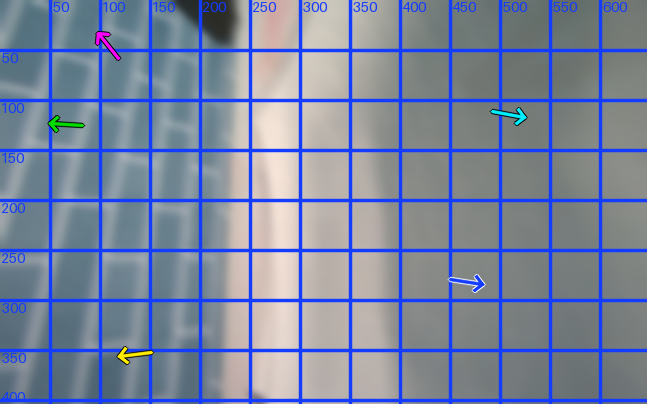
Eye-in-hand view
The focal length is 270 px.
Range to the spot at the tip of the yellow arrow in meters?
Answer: 0.347 m.
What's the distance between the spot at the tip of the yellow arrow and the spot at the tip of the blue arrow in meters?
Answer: 0.402 m.
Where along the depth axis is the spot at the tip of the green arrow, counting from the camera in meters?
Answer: 0.371 m.
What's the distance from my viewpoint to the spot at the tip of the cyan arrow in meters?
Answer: 0.087 m.
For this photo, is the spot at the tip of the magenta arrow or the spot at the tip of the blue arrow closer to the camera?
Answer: The spot at the tip of the blue arrow.
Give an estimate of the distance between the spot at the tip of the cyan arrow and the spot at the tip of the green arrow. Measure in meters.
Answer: 0.494 m.
